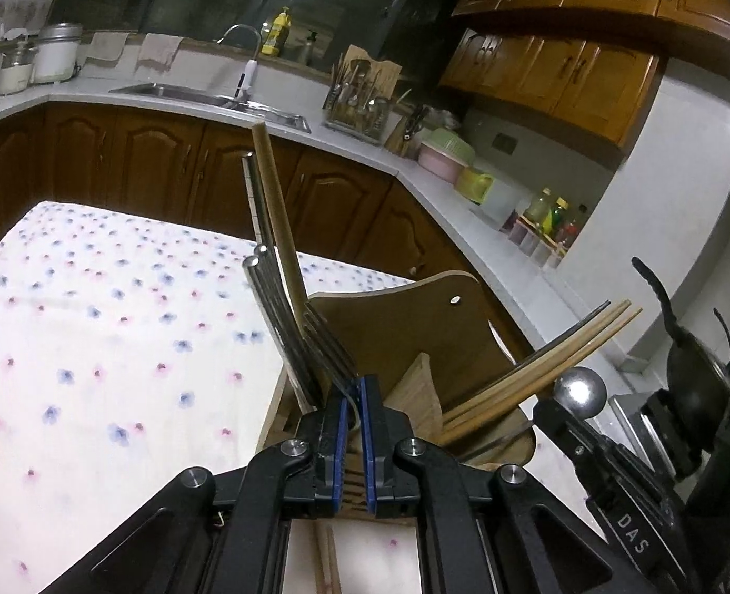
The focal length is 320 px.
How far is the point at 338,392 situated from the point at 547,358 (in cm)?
14.2

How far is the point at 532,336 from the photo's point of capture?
1.693ft

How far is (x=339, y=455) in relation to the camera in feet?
0.248

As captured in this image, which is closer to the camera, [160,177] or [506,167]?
[160,177]

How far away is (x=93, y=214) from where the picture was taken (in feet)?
1.052

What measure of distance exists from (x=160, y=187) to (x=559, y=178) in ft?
4.954

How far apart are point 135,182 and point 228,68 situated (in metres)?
0.714

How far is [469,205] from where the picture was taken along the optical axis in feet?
3.791

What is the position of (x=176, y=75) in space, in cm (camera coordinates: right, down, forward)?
(-86.7, -105.1, 106.6)

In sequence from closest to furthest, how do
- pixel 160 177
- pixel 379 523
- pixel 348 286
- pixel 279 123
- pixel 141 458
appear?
pixel 141 458 < pixel 379 523 < pixel 348 286 < pixel 160 177 < pixel 279 123

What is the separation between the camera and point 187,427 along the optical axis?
204mm

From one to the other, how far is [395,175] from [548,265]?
621 mm

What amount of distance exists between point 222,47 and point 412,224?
1217mm

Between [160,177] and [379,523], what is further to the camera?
[160,177]

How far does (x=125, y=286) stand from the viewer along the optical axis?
27.1 centimetres

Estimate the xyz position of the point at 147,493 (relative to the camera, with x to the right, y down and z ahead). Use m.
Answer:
(-0.142, 0.130, 0.150)

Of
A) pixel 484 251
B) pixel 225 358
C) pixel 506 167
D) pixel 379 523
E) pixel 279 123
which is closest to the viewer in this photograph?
pixel 379 523

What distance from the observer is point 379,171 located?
44.13 inches

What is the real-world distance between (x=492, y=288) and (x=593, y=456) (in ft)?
1.793

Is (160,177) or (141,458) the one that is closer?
(141,458)

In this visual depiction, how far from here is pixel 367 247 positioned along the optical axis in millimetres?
1260

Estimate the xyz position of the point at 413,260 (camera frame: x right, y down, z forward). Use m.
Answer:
(0.141, -0.108, 0.940)

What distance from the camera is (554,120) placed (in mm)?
844
